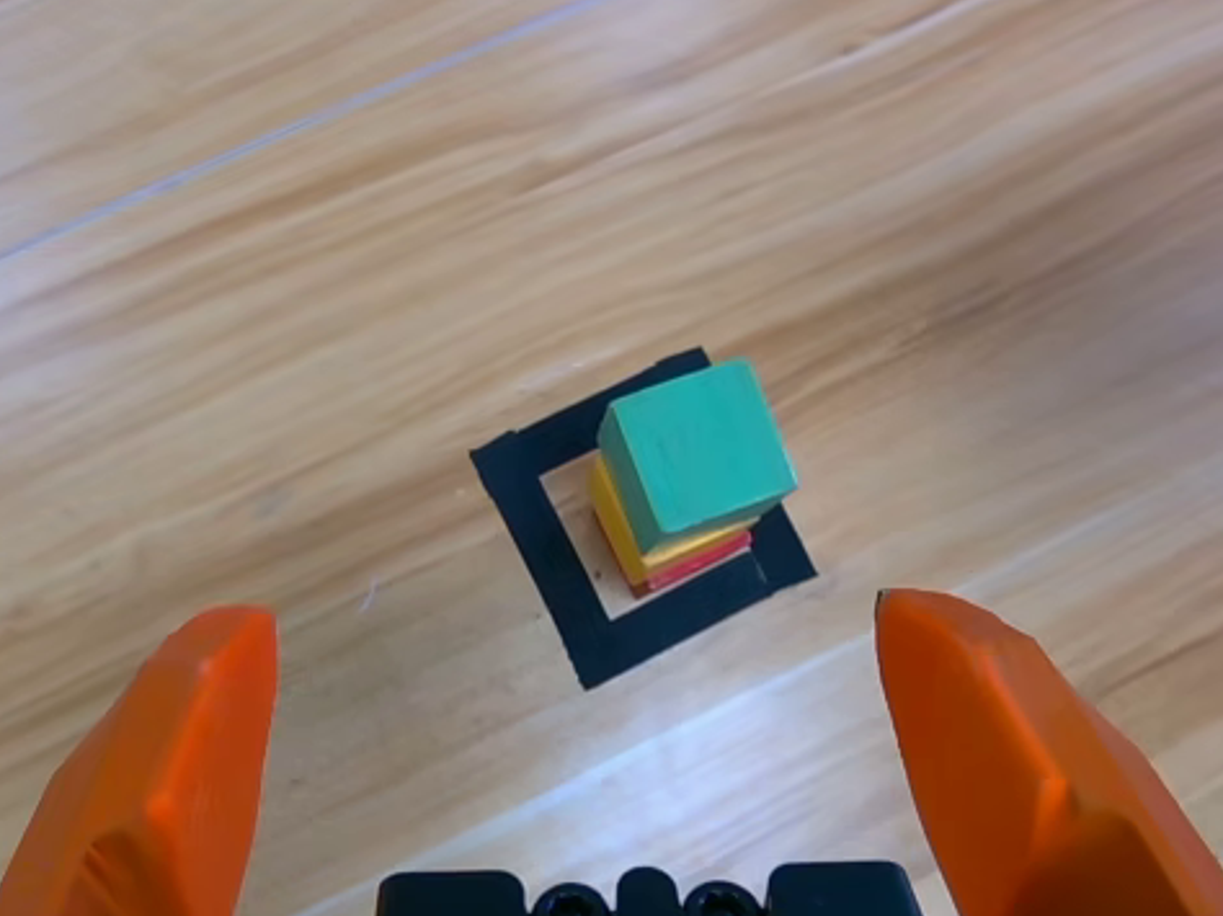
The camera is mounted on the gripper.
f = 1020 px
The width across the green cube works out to 2 inches.
